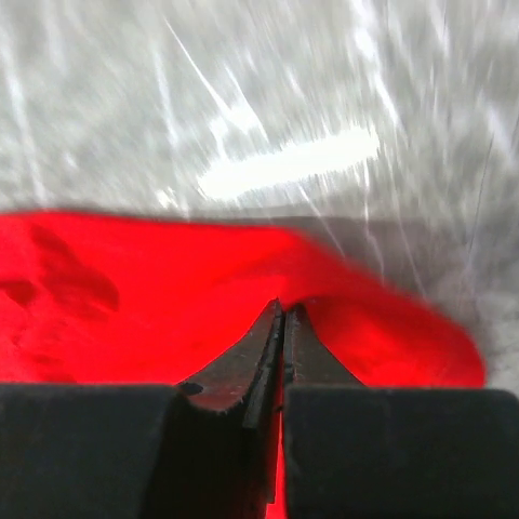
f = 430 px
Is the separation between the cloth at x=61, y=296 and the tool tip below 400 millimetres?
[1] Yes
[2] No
[1] Yes
